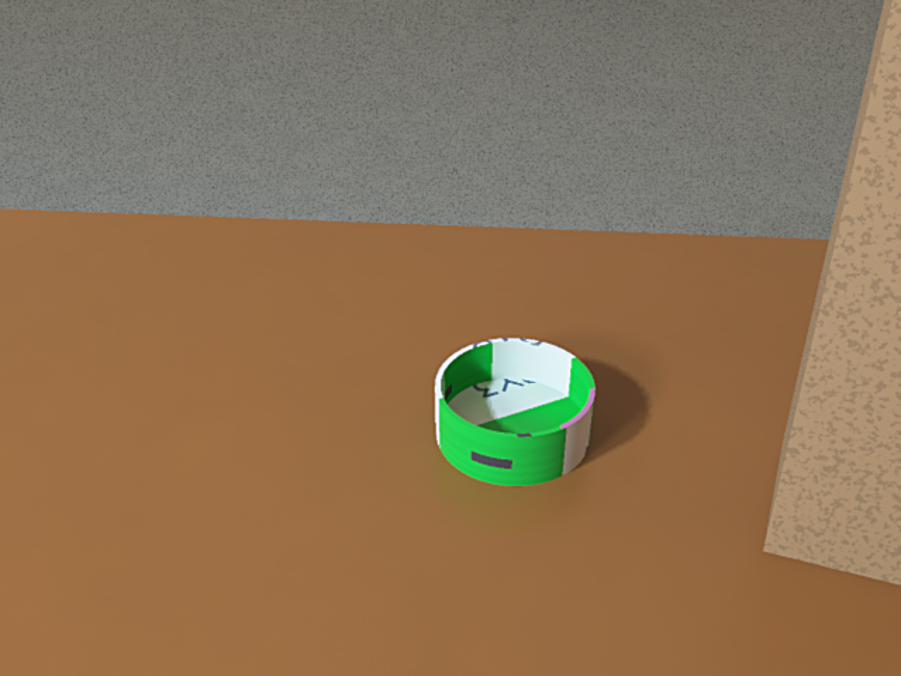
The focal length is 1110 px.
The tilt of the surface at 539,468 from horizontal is 89°.
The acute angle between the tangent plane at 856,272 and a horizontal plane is 90°.
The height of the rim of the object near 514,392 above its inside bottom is 2 cm.
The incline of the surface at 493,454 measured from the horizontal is 89°.
